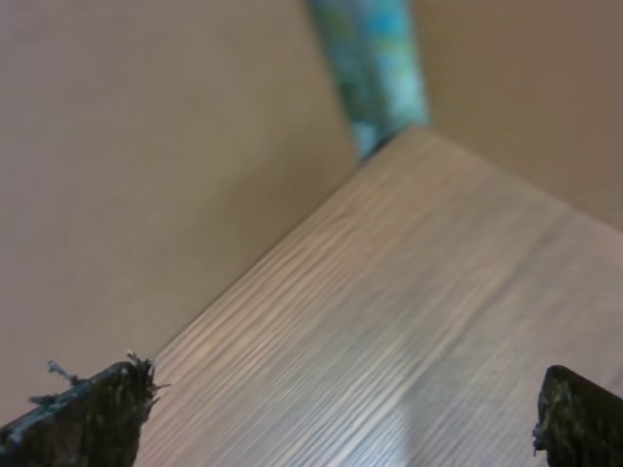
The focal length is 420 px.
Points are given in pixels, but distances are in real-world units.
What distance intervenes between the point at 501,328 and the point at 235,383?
0.199 metres

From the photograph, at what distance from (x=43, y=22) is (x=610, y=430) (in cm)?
26.0

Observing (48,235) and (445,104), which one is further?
(445,104)

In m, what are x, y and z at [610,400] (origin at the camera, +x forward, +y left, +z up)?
(0.070, -0.053, -0.030)

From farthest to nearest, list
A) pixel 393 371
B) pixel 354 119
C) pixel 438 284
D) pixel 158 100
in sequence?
pixel 354 119, pixel 438 284, pixel 393 371, pixel 158 100

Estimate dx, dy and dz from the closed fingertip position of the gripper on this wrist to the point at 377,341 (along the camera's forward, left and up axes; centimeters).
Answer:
(20.8, -4.0, -4.4)

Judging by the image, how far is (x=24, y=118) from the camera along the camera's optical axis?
0.222m

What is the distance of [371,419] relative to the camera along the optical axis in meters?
0.277

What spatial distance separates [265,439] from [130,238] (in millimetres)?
166

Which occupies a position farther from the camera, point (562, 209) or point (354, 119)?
point (354, 119)

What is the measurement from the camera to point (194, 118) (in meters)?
0.277

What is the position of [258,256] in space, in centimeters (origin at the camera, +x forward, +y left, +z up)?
(37.8, 4.6, -2.0)

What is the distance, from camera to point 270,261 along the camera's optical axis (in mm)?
375

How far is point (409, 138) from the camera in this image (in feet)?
1.286

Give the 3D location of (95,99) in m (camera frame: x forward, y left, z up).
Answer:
(0.237, 0.116, 0.073)

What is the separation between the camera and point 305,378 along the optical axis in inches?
12.15

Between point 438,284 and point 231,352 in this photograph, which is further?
point 231,352

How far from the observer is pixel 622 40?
0.194 m

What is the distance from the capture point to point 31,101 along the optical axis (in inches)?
8.68

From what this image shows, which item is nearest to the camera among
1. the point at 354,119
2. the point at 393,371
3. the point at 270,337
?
the point at 393,371

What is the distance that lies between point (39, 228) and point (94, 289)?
6.0 cm

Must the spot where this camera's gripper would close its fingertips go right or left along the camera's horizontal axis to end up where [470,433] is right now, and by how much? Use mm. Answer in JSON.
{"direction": "right", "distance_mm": 90}

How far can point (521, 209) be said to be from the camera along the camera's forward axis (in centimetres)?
31.5

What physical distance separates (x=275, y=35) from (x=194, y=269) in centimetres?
18.5

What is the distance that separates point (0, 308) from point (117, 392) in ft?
0.771

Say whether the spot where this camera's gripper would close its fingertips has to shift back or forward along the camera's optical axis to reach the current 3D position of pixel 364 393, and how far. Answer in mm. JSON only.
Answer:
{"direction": "forward", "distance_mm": 193}

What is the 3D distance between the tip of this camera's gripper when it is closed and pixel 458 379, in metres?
0.206
